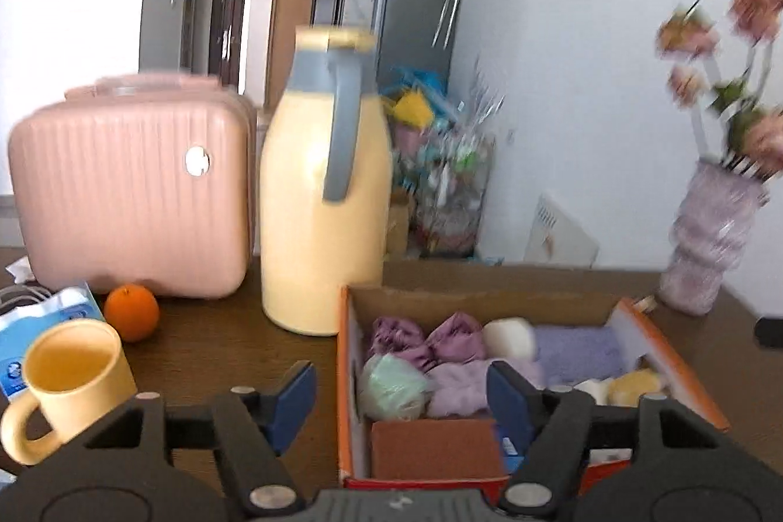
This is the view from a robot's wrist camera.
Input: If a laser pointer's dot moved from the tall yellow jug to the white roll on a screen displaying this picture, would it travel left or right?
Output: right
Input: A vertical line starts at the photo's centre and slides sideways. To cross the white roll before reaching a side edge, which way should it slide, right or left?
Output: right
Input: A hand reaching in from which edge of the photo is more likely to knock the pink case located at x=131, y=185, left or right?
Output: left
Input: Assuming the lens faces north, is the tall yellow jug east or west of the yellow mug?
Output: east
